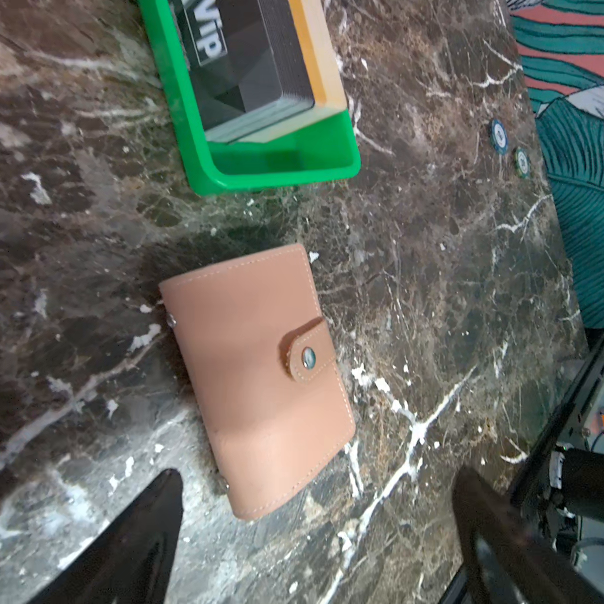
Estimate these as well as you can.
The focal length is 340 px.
When the tan card holder at pixel (248, 323) is moved to the green tray at pixel (315, 156), is the motion up or down in the image?
Options: up | down
up
what side of the gripper is the tan card holder at pixel (248, 323) on, horizontally speaking, in this image?
Options: right | left
left
After a forward step of 200 millimeters, would the gripper's fingertips sit beyond the green tray at pixel (315, 156)?
Options: Yes | No
Yes
